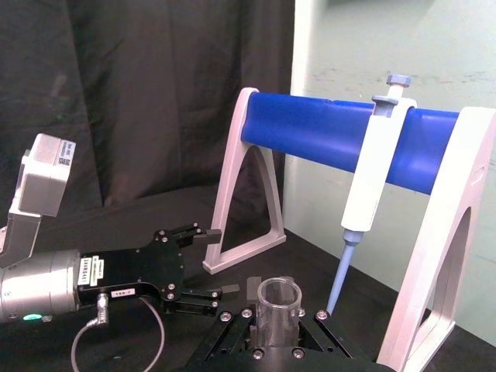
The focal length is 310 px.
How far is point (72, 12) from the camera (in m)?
0.556
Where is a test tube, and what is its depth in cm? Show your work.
Pixel: (280, 294)
Opposite edges: (256, 312), (298, 312)
Apparent span = 298 - 256 = 42 px
Real span ≈ 1.7 cm
Depth = focal length · real span / apparent span = 310 · 1.7 / 42 = 12.5 cm
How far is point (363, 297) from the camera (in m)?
0.445
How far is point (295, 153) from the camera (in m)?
0.373
